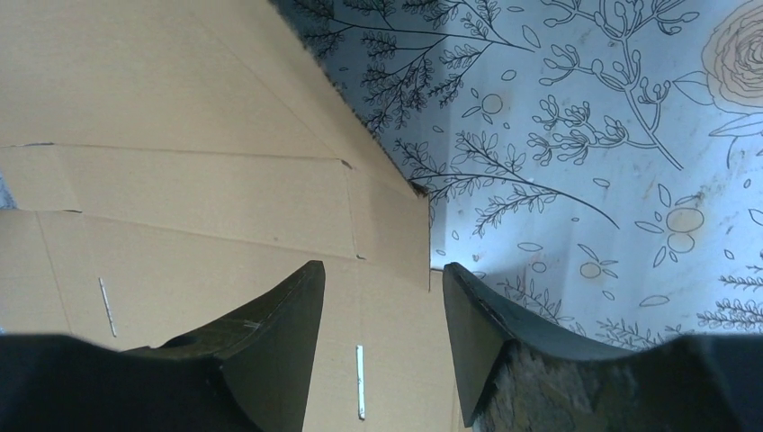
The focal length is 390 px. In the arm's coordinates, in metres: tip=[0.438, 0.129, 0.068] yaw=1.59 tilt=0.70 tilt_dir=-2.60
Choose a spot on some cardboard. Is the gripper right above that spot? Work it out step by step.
Cardboard: at (213, 177)
Spot straight below the gripper: (430, 224)
Offset right in the image ≈ -0.148 m
Offset up in the image ≈ 0.016 m
Image right, in the arm's axes = (cos(yaw), sin(yaw)) = (cos(1.59), sin(1.59)) = (-0.019, 1.000)
Image up, in the arm's axes = (-sin(yaw), cos(yaw)) = (-1.000, -0.019)
Move = offset right * image right + offset up * image up = -0.148 * (-0.019, 1.000) + 0.016 * (-1.000, -0.019) = (-0.013, -0.148) m
Goal = tip + move = (0.438, 0.129) + (-0.013, -0.148) = (0.425, -0.019) m
Distance to move = sqrt((-0.013)^2 + (-0.148)^2) = 0.149 m
Lined up (within 0.02 m)? 0.149 >= 0.02, so no
